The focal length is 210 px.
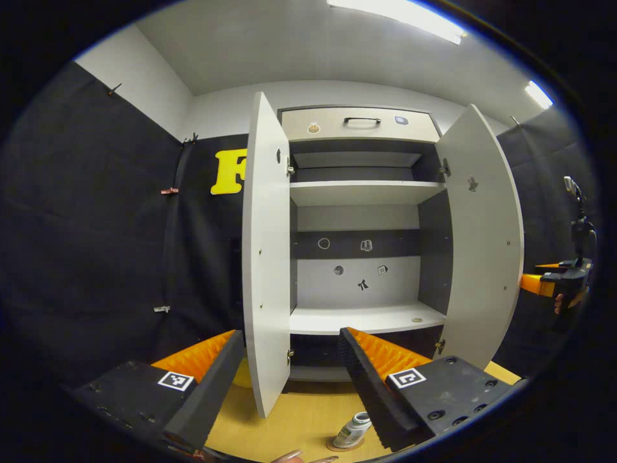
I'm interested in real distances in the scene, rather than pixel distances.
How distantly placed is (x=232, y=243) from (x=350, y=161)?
0.728 m

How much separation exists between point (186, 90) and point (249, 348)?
237.8cm

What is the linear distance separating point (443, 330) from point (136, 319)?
123.1cm

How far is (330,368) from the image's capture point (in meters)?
0.547

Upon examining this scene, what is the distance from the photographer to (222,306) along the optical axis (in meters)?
0.960

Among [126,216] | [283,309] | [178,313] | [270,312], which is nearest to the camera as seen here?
[270,312]

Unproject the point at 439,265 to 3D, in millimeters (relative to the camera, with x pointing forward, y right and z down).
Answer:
(572, 437, 122)

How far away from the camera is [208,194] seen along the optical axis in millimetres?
1029

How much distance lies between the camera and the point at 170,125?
1227 millimetres

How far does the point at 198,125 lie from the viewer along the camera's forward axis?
53.56 inches

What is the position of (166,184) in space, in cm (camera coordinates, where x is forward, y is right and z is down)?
(94.0, -79.7, -31.3)

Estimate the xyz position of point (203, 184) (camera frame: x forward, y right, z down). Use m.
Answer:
(1.036, -0.594, -0.311)

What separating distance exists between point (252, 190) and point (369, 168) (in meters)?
0.652

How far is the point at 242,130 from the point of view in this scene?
4.299 ft

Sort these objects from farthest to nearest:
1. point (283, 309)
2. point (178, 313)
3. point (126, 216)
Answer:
point (178, 313), point (126, 216), point (283, 309)

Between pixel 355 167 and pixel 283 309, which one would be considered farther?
pixel 355 167

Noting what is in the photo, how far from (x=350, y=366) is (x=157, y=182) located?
1.203m

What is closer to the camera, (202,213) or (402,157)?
(402,157)

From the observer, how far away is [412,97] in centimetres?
133.7

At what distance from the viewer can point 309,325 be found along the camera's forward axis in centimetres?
54.6

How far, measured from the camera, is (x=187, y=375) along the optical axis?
0.220ft

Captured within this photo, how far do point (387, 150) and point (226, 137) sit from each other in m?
0.989
